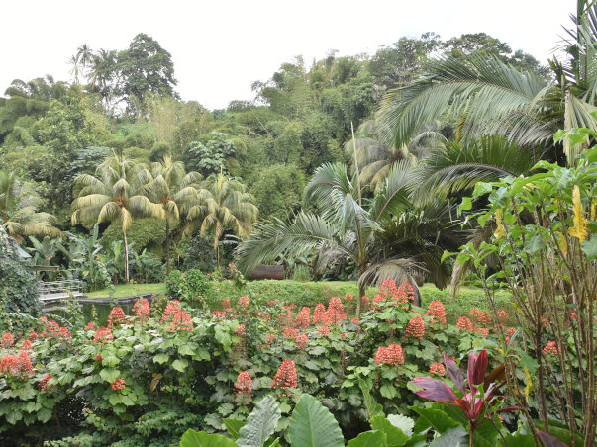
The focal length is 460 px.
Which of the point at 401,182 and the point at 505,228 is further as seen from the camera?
the point at 401,182

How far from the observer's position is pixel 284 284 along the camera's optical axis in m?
14.2

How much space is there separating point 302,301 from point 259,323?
32.0 feet

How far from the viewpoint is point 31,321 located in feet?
12.6

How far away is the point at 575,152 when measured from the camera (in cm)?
361

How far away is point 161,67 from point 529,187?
3874 centimetres

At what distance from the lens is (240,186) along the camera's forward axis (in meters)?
21.0

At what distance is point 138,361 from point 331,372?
1261 millimetres

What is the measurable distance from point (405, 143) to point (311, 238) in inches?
72.8

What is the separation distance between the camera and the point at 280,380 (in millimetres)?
2619

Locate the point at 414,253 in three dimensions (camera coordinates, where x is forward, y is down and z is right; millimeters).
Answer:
(6653, 435, 1666)

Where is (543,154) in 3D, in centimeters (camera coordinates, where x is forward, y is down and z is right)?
(506, -75, 266)

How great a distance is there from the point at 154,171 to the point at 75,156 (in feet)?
21.6

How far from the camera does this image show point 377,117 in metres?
6.04

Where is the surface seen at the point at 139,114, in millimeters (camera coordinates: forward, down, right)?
(34148, -8211, -11968)

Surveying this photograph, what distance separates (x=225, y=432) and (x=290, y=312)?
117 centimetres

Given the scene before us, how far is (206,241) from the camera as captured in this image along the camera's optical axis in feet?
64.7

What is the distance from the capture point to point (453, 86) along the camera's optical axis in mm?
5343

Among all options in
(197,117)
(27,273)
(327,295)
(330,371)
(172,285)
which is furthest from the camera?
(197,117)

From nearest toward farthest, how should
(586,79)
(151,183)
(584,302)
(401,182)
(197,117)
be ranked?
1. (584,302)
2. (586,79)
3. (401,182)
4. (151,183)
5. (197,117)

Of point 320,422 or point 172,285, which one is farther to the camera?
point 172,285

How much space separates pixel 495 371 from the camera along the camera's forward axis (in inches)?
47.9

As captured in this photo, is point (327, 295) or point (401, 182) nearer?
point (401, 182)
